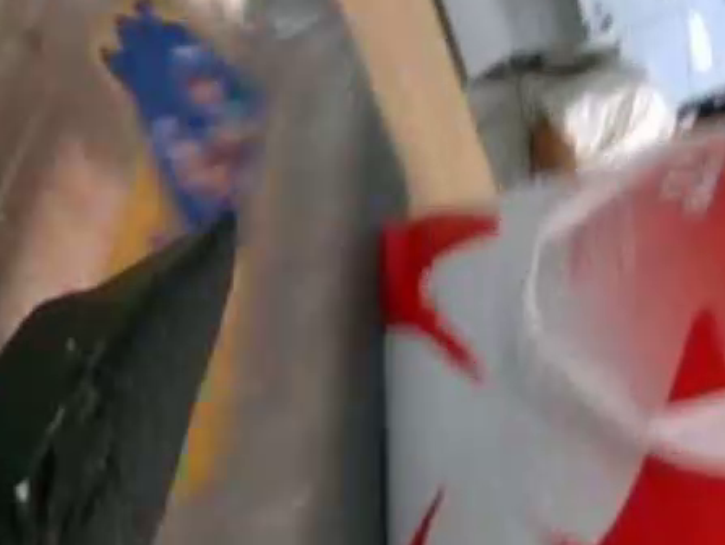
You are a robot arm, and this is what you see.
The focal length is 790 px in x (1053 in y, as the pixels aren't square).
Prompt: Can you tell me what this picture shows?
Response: It's a blurry close-up of a red-and-white item on the right, with a dark pointed shape on the left and a jagged-edged blue item above it.

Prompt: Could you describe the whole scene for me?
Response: The view is blurry and tilted, with a large red-and-white item, partly see-through or shiny, filling the right side. A dark, pointed shape that is probably a gripper finger comes in from the lower left, near a blue patterned item with a jagged end. Behind them are greyish-brown surfaces, a pale tan strip at the top, and some unclear clutter in the upper right.

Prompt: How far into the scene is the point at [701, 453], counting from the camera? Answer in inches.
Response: 10.7

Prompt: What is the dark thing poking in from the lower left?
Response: Probably a black gripper finger

